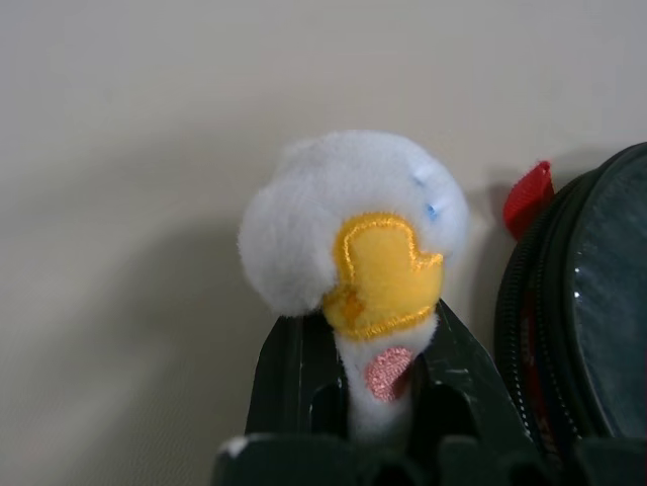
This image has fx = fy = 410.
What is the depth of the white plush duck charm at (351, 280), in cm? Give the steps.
True size: about 3.4 cm
Opposite edges: (240, 248), (435, 305)
Size in the image = sqrt((435 - 240)^2 + (305 - 248)^2) = 203 px
Depth = focal length * true size / size in the image = 410 * 3.4 / 203 = 6.9 cm
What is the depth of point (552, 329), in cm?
10.1
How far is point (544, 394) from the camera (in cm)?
9.8
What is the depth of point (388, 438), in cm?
6.4
